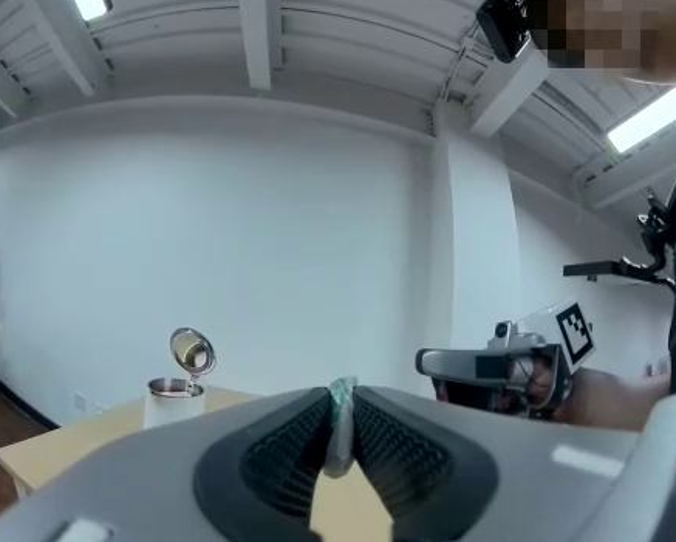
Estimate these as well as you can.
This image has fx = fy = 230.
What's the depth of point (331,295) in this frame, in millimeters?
About 1254 mm.
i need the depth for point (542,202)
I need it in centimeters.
About 170.1 cm.
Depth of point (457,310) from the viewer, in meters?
About 1.087 m.
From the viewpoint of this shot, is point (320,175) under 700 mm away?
No.
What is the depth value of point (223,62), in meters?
About 1.266 m.
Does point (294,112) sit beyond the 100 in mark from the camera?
No.
